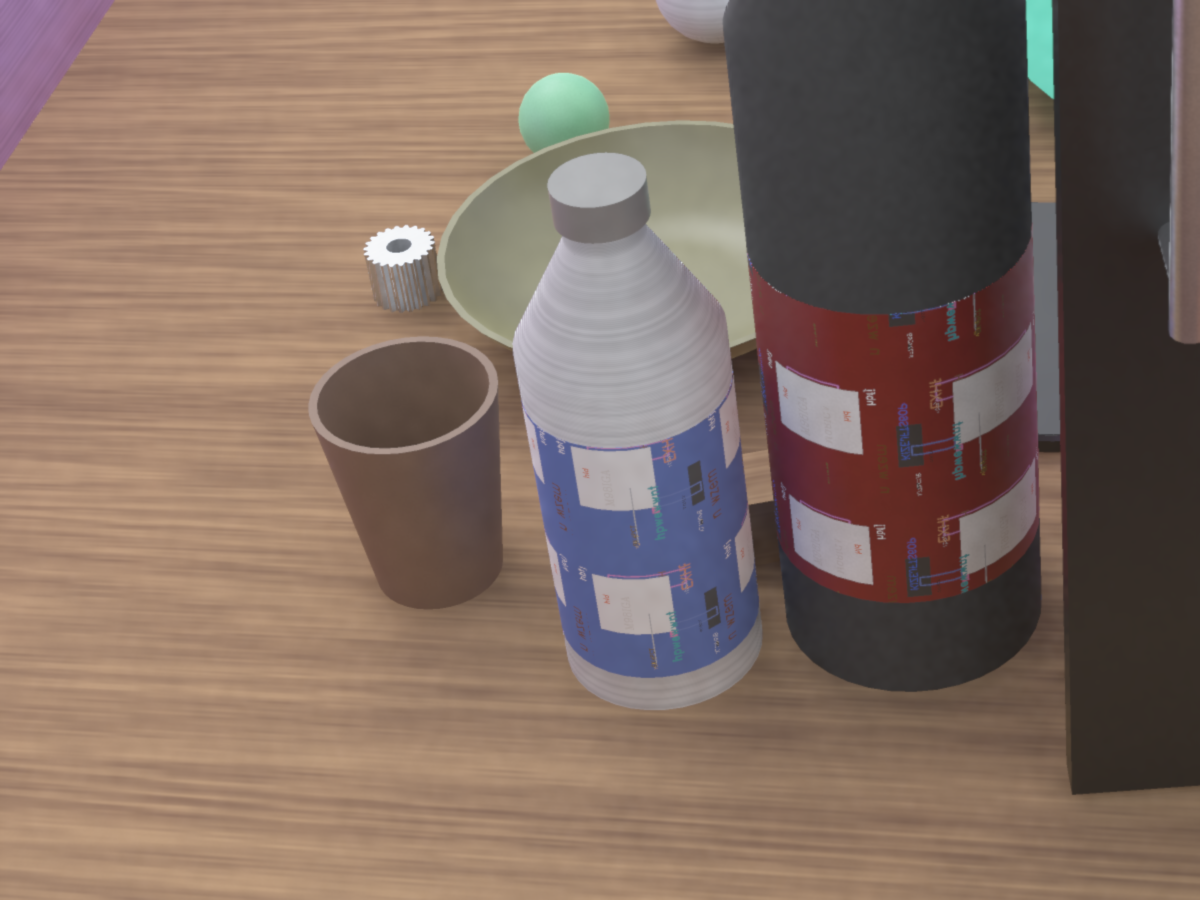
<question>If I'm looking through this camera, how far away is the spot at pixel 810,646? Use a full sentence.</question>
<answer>The spot at pixel 810,646 is at a depth of 887 mm.</answer>
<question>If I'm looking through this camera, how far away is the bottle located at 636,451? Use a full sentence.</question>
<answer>The bottle located at 636,451 is at a depth of 813 mm.</answer>
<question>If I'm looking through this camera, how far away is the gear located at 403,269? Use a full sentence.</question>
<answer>The gear located at 403,269 is at a depth of 1070 mm.</answer>
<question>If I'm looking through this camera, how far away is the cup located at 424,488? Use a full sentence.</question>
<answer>The cup located at 424,488 is at a depth of 892 mm.</answer>
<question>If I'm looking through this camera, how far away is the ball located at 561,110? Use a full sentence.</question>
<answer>The ball located at 561,110 is at a depth of 1129 mm.</answer>
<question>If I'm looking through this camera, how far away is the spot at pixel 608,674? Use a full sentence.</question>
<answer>The spot at pixel 608,674 is at a depth of 879 mm.</answer>
